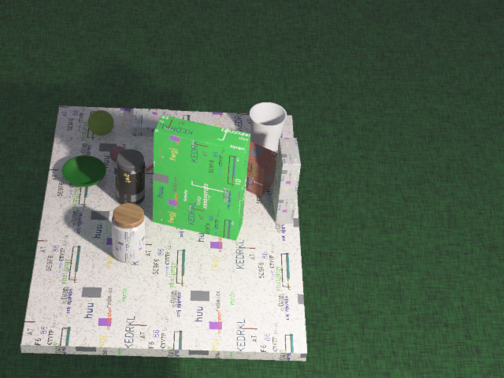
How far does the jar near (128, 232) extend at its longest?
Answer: 0.13 m
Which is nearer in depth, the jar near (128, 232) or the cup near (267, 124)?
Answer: the jar
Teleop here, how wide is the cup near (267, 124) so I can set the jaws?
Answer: 0.08 m
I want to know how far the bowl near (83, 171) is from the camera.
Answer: 2.75 m
